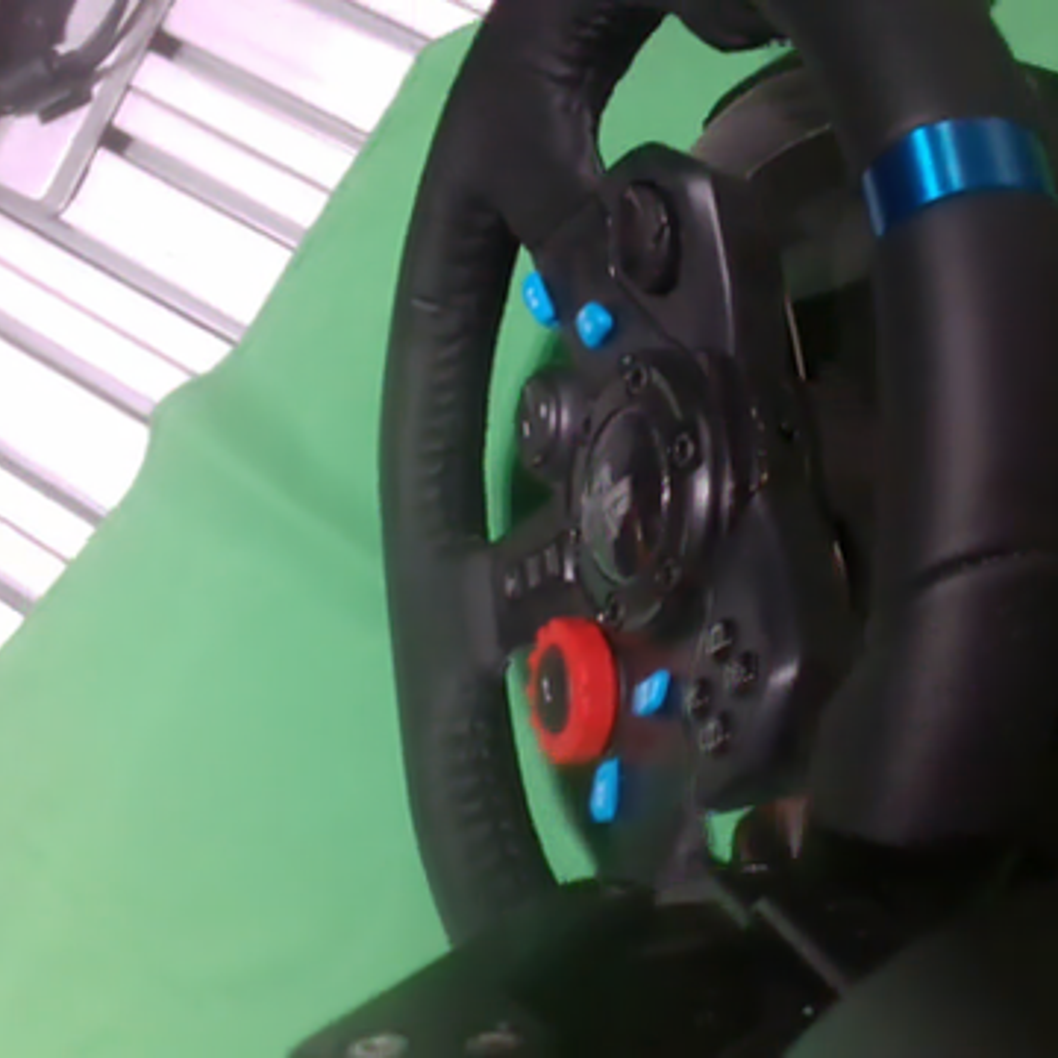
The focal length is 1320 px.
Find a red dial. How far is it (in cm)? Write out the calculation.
Location: (574, 692)
Edge pixels: (573, 618), (573, 762)
Size in the image = 762 - 618 = 144 px
Real size ≈ 3.5 cm
Depth = focal length * real size / size in the image = 1320 * 3.5 / 144 = 32.1 cm
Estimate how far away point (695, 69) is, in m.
0.497
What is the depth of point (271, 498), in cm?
50.8
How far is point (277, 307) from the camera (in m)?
0.522
